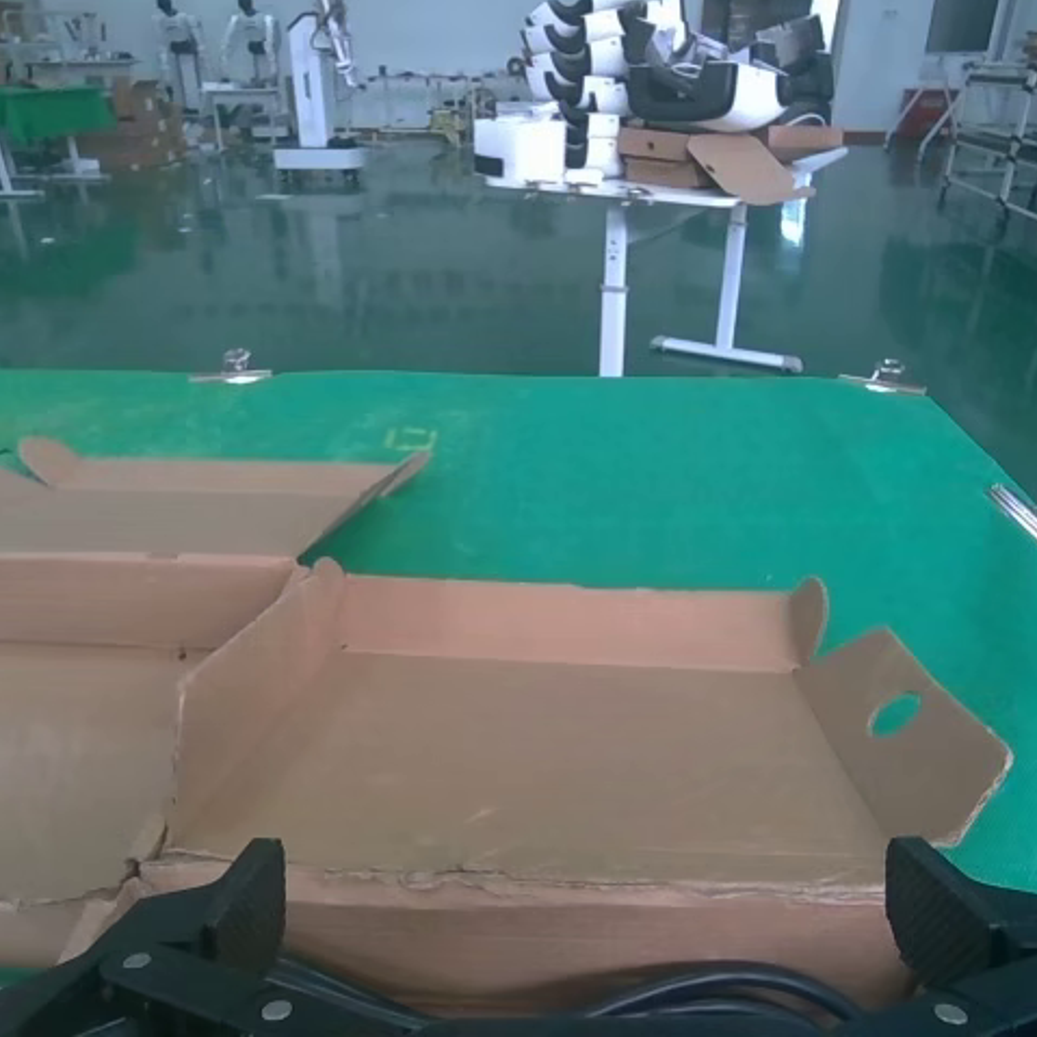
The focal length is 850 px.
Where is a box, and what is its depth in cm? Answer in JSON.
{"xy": [535, 793], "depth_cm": 31.1}
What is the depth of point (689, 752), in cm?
33.8
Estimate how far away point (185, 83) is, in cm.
507.5
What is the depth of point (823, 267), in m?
3.579
